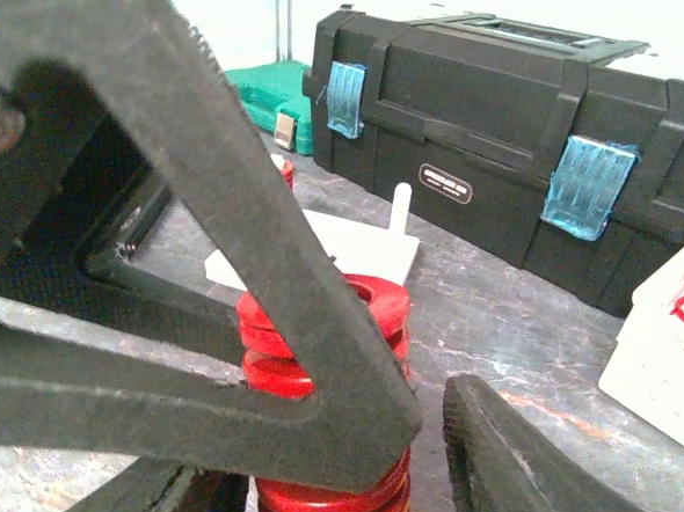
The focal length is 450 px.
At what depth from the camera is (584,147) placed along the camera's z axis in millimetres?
319

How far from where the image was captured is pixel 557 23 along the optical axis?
49.2 cm

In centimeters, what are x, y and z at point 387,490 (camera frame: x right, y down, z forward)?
(0.7, 3.6, 6.9)

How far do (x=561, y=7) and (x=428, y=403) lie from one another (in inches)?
17.75

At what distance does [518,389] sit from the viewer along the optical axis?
30.7 centimetres

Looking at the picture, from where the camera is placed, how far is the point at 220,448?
2.21 inches

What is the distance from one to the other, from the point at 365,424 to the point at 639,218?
13.01 inches

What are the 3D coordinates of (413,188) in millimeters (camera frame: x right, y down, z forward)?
(73, -70, 462)

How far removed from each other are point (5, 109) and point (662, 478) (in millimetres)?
340

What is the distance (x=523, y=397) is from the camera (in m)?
0.301

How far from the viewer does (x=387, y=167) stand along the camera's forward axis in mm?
474

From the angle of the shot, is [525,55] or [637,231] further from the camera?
[525,55]

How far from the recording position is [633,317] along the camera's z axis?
0.267 m

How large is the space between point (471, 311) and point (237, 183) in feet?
1.139

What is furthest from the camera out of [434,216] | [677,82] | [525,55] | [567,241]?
[434,216]

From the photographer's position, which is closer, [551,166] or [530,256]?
[551,166]

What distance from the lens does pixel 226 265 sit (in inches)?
14.32
